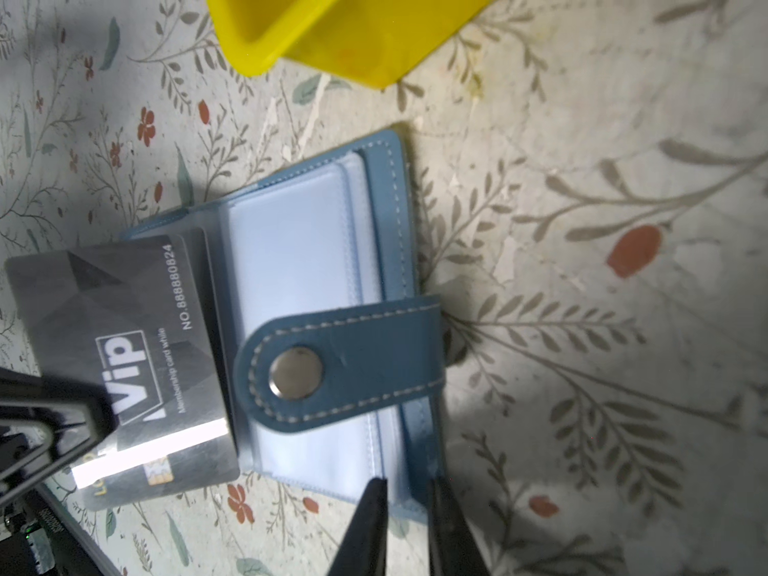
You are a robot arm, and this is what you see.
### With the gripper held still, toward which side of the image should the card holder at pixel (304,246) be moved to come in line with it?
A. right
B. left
A.

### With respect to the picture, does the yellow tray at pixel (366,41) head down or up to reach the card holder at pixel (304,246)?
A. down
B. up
A.

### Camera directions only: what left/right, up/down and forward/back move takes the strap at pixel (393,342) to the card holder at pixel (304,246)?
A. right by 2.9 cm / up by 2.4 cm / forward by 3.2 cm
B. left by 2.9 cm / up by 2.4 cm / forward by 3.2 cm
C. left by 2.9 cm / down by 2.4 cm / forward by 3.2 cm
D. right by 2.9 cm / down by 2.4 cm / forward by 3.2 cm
B.

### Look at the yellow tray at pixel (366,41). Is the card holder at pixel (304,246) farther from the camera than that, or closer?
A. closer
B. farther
B.

